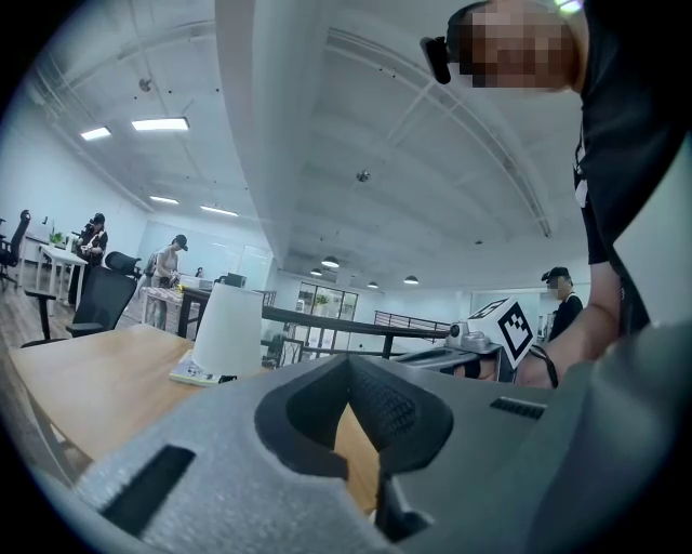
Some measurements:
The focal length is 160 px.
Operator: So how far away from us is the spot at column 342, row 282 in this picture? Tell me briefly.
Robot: About 639 centimetres.
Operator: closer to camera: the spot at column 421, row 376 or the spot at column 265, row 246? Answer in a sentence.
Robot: The spot at column 421, row 376 is in front.
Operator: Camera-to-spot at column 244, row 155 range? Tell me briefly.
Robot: Looks like 109 centimetres.
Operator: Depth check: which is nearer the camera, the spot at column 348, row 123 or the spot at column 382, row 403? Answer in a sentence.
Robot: The spot at column 382, row 403 is closest.
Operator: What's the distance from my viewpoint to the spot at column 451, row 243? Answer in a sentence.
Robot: It's 466 centimetres away.
